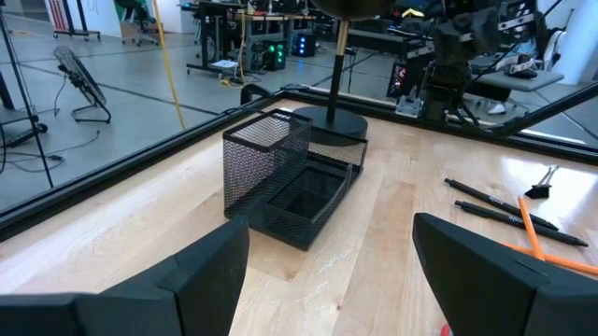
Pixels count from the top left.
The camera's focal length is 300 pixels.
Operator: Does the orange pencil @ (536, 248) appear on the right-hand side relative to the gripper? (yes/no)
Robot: yes
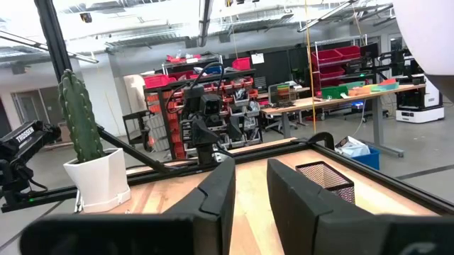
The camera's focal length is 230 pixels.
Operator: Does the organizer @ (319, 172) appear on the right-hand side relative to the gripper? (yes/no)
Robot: yes
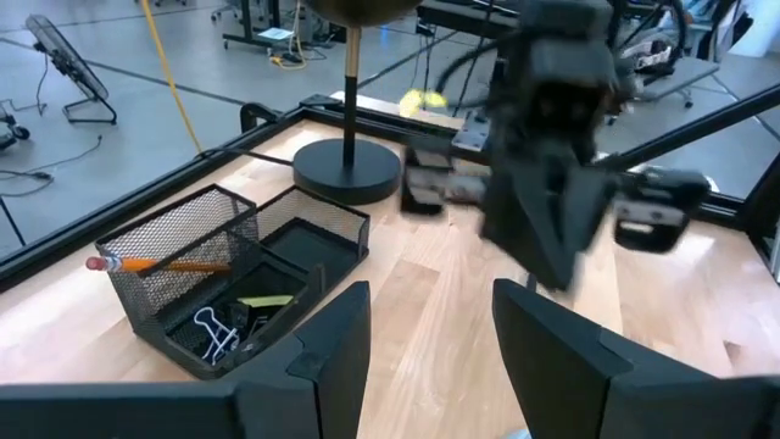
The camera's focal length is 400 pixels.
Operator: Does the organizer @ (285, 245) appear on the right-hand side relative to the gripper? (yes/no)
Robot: no
